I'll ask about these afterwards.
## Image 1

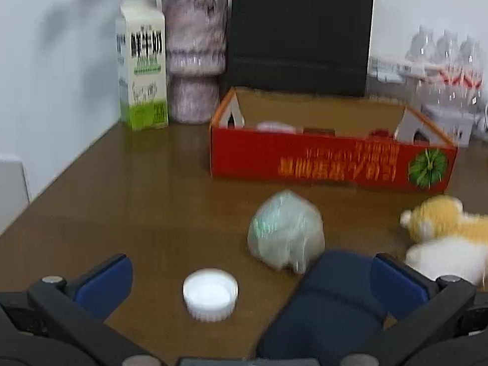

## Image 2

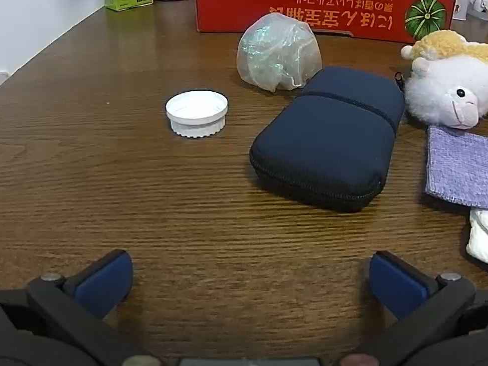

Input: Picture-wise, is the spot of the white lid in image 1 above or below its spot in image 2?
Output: below
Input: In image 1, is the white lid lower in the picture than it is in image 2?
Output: yes
